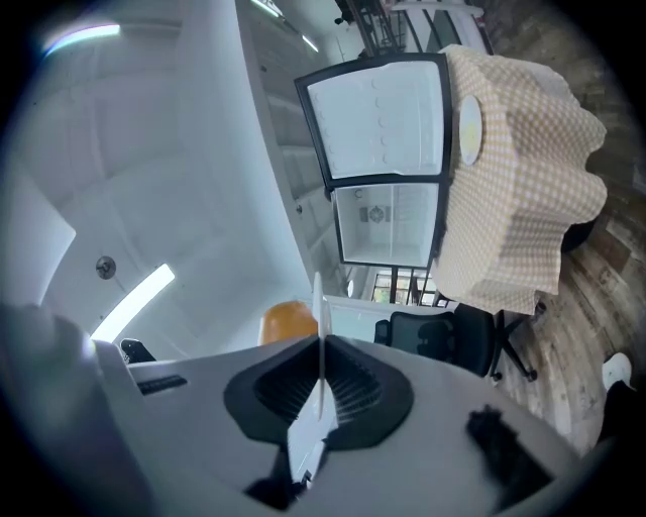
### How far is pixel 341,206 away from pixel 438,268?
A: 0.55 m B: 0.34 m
A

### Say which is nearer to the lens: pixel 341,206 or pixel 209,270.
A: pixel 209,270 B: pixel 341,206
B

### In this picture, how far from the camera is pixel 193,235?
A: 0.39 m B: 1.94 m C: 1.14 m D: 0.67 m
B

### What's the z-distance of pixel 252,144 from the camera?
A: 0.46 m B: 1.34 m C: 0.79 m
B

